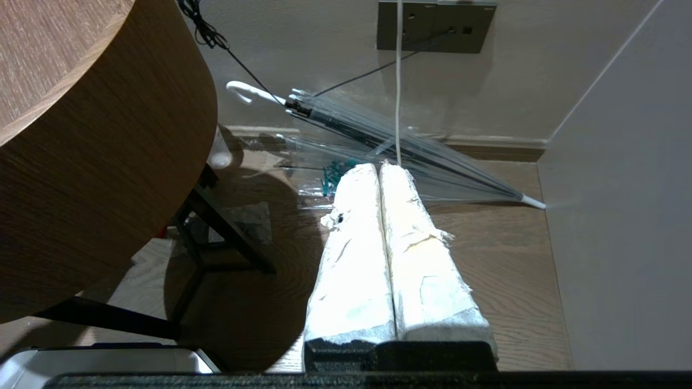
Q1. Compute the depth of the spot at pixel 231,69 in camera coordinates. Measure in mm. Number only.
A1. 672

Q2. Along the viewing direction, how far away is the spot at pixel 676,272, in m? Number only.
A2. 0.433

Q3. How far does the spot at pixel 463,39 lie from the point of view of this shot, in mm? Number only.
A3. 561

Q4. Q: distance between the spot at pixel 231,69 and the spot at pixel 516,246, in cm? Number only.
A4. 69.1

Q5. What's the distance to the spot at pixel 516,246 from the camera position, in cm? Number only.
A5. 75.1

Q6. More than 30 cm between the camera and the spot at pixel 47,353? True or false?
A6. True.

